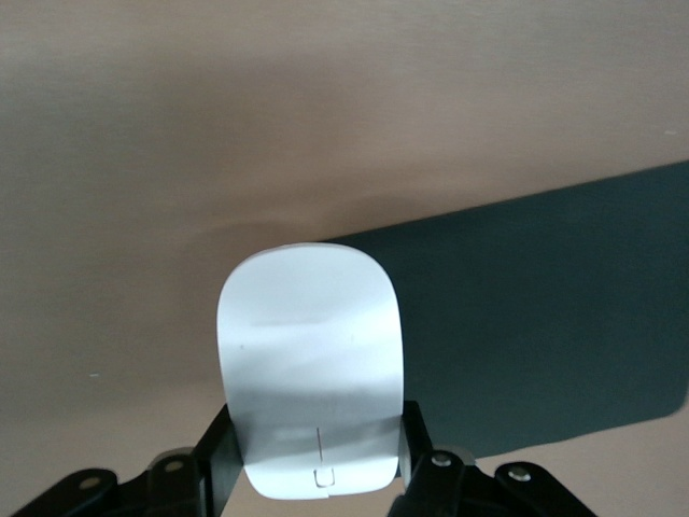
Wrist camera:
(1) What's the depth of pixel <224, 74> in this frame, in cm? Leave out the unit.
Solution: 15.1
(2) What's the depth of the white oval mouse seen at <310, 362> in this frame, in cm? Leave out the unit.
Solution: 13.7
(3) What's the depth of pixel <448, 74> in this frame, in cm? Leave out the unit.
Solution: 15.8
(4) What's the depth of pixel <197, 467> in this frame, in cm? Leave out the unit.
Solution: 11.4
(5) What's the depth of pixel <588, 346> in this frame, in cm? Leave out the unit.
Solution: 22.3
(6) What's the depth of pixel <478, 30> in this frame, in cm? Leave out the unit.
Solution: 15.2
